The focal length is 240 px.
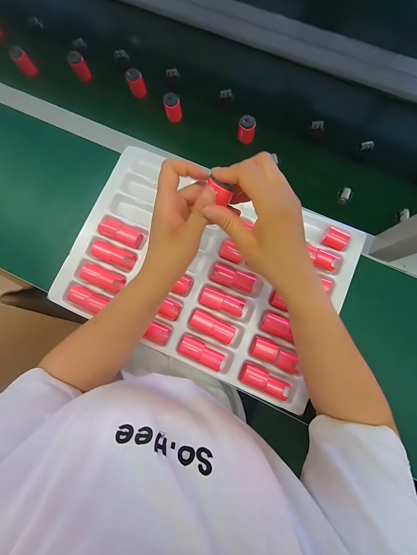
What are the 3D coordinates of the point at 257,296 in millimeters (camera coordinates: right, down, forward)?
(82, 31, 409)

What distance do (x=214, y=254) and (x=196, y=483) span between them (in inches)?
11.96

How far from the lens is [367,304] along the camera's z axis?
65.7 cm

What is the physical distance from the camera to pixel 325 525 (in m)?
0.208

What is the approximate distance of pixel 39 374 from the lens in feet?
0.977

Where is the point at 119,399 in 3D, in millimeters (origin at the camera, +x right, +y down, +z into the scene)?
(-93, 127, 254)

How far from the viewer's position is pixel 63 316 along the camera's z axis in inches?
18.93

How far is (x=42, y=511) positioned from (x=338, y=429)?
0.289 metres

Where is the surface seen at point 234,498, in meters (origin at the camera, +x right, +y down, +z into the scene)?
(0.021, 0.184, 0.203)

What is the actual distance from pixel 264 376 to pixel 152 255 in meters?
0.254

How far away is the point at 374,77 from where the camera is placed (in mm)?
515

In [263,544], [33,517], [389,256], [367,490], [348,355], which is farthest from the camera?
[389,256]

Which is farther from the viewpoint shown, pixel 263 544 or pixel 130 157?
pixel 130 157

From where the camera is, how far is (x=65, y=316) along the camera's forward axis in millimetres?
483

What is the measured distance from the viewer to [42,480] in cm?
17.5

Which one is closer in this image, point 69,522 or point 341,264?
point 69,522

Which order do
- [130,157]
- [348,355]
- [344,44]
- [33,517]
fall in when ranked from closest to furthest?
[33,517] < [348,355] < [130,157] < [344,44]

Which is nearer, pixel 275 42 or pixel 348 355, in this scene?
pixel 348 355

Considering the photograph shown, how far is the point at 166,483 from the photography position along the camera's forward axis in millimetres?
199

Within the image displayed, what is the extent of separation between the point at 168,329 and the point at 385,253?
37.3cm

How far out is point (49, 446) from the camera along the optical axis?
0.199 m

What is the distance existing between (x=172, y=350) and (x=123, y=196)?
29.2 cm
